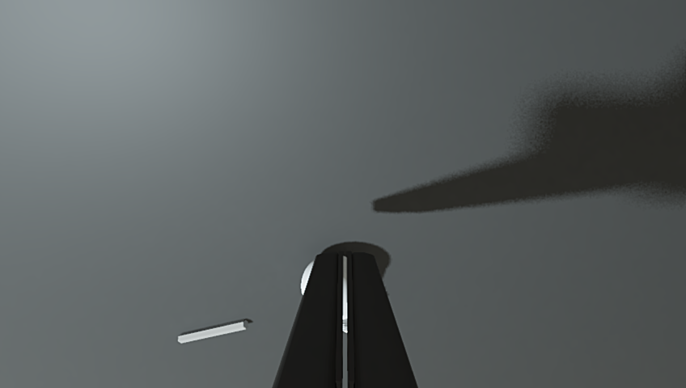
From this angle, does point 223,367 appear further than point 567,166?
Yes

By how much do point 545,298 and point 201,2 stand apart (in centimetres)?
18.5

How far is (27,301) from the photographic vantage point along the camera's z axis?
0.550 feet

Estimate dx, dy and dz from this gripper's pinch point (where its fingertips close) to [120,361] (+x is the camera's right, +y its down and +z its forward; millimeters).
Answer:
(-152, 94, 115)

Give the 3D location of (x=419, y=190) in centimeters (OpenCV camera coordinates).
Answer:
(2.7, -0.1, 11.4)

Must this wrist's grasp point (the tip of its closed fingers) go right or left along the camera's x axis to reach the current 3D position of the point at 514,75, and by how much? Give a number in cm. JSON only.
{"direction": "right", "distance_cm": 4.6}

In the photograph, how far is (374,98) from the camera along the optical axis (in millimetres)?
91

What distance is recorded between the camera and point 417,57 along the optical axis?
84 mm

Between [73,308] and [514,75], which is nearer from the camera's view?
[514,75]

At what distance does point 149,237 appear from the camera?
0.435ft

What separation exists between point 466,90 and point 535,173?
42 millimetres

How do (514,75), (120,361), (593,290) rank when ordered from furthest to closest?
(120,361) → (593,290) → (514,75)

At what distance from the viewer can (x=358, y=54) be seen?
84mm

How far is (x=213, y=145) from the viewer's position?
0.103m

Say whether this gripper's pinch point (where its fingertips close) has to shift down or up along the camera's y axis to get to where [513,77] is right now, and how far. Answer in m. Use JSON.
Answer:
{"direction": "up", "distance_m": 0.052}

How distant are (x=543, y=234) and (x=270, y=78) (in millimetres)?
118

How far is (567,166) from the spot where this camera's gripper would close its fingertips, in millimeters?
80

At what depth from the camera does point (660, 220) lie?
0.397 ft

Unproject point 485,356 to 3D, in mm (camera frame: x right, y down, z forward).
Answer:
(90, 103, 202)

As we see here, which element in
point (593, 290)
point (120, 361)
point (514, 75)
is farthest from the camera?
point (120, 361)

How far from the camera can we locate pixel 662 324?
172mm

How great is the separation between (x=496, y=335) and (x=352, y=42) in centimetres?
17.9

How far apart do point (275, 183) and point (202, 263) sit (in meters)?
0.061

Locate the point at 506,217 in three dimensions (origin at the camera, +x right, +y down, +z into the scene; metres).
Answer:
(0.062, 0.009, 0.121)

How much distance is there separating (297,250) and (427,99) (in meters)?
0.082

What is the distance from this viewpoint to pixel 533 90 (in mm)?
89
